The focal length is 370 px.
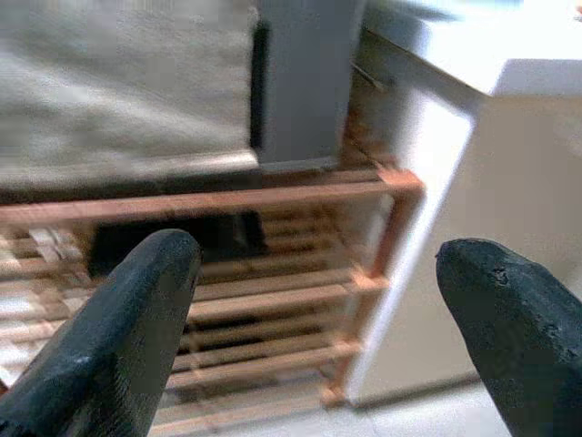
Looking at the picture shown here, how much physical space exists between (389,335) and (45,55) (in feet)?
2.022

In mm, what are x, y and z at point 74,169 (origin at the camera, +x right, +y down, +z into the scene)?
(-196, -40, 337)

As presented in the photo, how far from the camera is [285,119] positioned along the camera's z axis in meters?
0.380

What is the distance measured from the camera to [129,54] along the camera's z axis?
0.988ft

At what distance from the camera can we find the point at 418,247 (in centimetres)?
50.9

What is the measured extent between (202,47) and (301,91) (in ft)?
0.336

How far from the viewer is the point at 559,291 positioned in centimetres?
6.8

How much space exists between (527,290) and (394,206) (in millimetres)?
447

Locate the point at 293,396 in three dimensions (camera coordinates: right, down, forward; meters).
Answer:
(0.003, 0.406, 0.837)

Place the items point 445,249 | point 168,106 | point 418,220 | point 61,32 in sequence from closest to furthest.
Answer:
point 445,249 < point 61,32 < point 168,106 < point 418,220

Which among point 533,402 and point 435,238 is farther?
point 435,238

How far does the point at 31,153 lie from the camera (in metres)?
0.322

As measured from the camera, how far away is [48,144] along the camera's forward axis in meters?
0.321

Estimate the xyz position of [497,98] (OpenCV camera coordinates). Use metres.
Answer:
(0.211, -0.119, 0.386)

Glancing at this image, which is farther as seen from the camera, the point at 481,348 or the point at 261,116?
the point at 261,116

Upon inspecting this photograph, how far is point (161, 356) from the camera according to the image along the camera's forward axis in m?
0.078

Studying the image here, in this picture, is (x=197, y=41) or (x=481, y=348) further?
(x=197, y=41)

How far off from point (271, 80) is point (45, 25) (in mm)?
177

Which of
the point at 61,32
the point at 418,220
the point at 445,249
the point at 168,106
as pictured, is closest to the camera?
the point at 445,249

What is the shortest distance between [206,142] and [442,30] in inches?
10.80

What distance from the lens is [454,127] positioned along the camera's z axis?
40.8cm

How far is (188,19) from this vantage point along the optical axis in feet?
0.988
